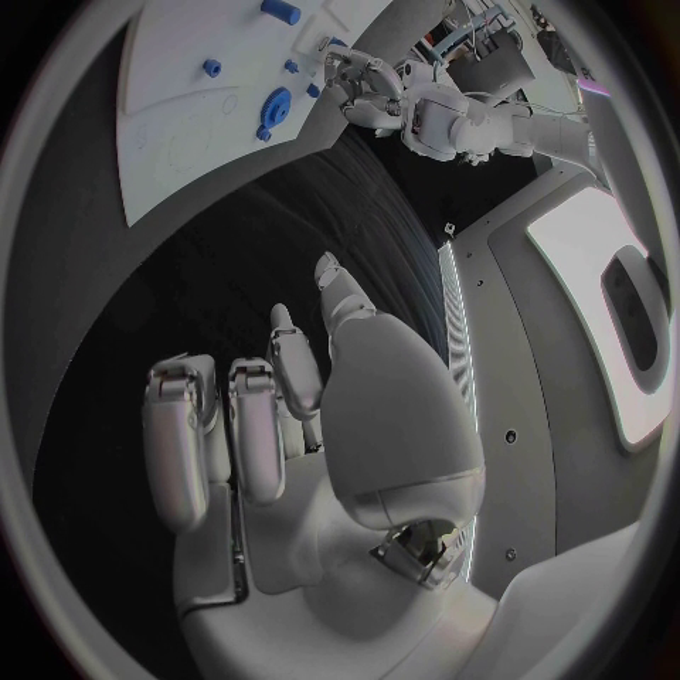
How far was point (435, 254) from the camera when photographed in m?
2.77

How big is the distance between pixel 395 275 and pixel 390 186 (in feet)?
4.84

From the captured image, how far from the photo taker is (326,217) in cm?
104.3

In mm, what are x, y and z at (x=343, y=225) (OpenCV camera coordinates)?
(58, -585, 1142)

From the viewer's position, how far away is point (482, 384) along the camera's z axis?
129.2cm

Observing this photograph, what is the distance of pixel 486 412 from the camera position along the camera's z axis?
114.6cm

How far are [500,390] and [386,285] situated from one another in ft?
3.71

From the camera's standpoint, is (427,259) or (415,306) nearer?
(415,306)

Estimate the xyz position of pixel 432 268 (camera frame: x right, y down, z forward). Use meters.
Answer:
(1.329, -0.774, 2.317)

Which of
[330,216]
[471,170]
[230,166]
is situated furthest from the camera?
[471,170]

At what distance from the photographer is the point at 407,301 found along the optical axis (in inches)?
58.72

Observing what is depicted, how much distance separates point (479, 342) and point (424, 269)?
911mm

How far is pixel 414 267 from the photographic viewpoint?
182.1 cm

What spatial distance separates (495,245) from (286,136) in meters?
2.81

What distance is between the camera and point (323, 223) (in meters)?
1.01

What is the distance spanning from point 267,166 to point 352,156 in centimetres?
183.7

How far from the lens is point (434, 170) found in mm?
2315

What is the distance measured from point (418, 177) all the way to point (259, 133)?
3232mm

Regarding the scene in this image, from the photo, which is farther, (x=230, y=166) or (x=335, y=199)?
(x=335, y=199)

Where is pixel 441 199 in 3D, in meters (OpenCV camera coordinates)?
(1.775, -1.877, 2.558)

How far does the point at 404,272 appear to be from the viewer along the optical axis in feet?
5.26

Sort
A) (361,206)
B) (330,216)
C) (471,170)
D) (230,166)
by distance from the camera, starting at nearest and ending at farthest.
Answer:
(230,166), (330,216), (361,206), (471,170)
